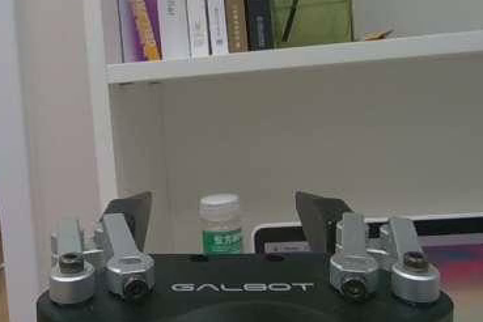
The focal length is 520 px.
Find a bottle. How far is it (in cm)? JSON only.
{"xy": [219, 208], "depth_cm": 50.6}
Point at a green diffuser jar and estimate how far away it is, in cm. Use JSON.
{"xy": [321, 17], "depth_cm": 57.9}
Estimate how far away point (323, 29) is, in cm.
58.0
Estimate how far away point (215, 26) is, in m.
0.535
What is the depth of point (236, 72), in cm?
48.5
